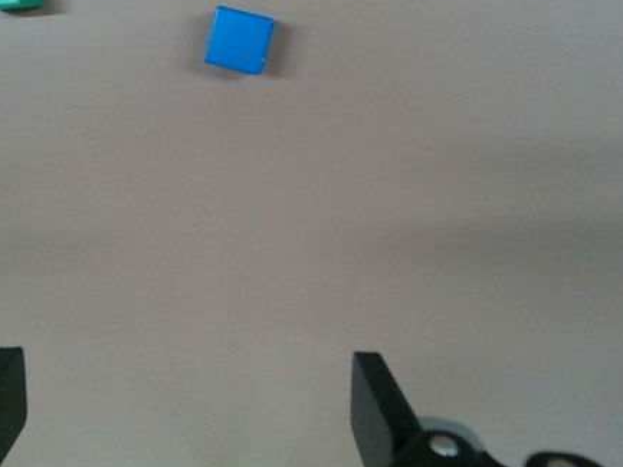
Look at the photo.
(1) open gripper how much for the small blue cube located at 238,42? A rough figure will do.
Solution: 50 millimetres
(2) How far away from the viewer does the small blue cube located at 238,42 sit? A rough figure will do.
Solution: 476 millimetres
